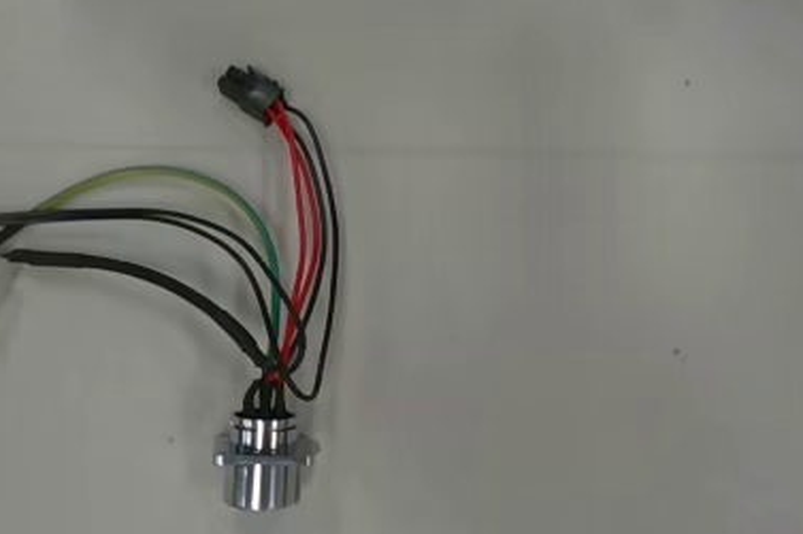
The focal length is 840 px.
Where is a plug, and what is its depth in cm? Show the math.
Position in the image: (248, 94)
Endpoints: (225, 73), (276, 107)
Size in pixels = sqrt((276 - 225)^2 + (107 - 73)^2) = 61 px
Real size ≈ 2.4 cm
Distance from the camera = focal length * real size / size in pixels = 840 * 2.4 / 61 = 33.0 cm
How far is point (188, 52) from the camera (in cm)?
33.5
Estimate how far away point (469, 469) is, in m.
0.302
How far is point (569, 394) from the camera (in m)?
0.317
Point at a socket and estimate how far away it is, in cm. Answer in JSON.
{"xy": [265, 462], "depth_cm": 27.9}
